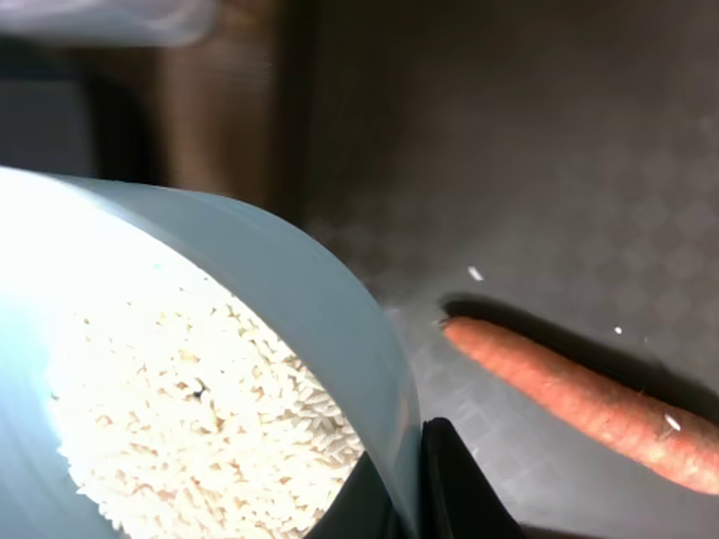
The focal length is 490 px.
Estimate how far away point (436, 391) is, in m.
0.22
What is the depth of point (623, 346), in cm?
20.3
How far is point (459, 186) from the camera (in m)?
0.20
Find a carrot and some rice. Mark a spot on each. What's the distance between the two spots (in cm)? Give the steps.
Carrot: pixel (655, 433), depth ≈ 18.4 cm
Rice: pixel (149, 394), depth ≈ 11.4 cm
Offset in the image plane ≈ 15.8 cm
Depth offset = 18.4 - 11.4 = 7.0 cm
Total distance = √(offset in the image plane² + depth offset²) = √(15.8² + 7.0²) = 17.3 cm
